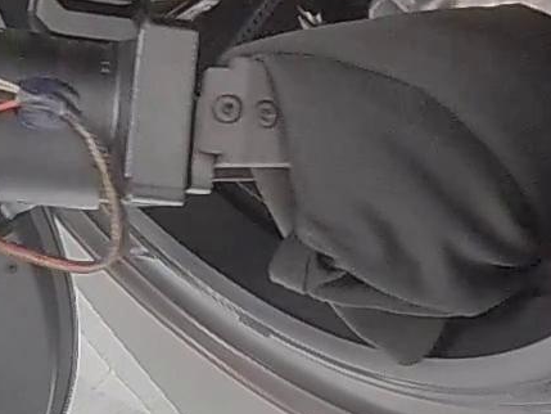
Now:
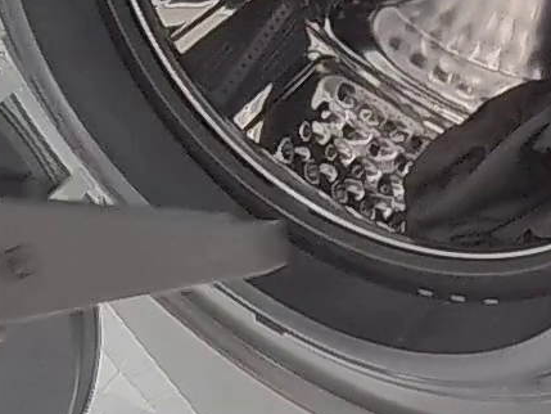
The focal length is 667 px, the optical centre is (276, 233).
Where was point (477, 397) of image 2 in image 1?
[480, 405]
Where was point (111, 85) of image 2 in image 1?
hidden
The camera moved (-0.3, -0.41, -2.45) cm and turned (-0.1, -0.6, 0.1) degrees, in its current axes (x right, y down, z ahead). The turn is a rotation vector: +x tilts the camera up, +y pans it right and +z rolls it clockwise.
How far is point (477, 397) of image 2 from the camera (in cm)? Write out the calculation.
Match in image 1: (480, 405)
Lens distortion: too large to triangulate
Depth: about 30.0 cm
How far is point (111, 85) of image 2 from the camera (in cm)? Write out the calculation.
Match in image 1: hidden, so can't triangulate
Depth: about 36.7 cm
